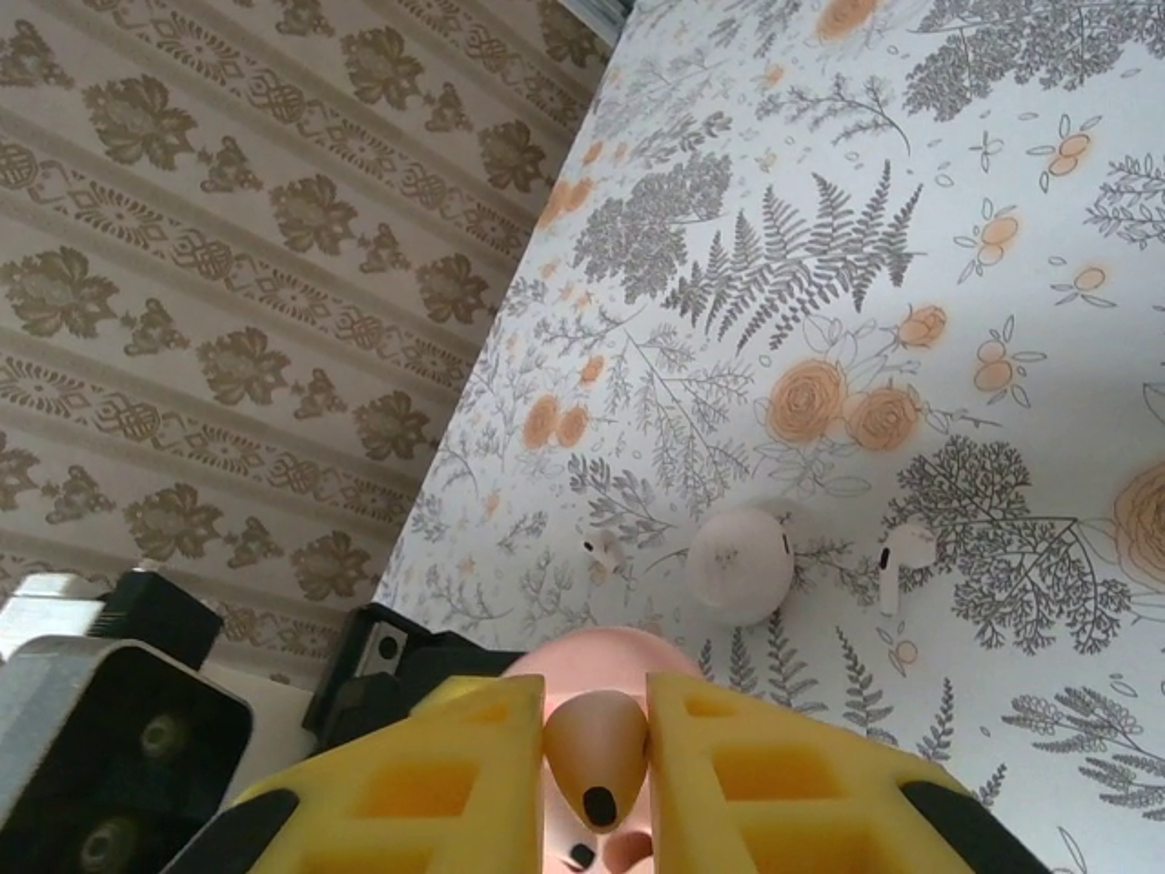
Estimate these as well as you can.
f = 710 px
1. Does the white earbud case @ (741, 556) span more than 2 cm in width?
yes
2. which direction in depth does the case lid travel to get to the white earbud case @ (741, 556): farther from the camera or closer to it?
farther
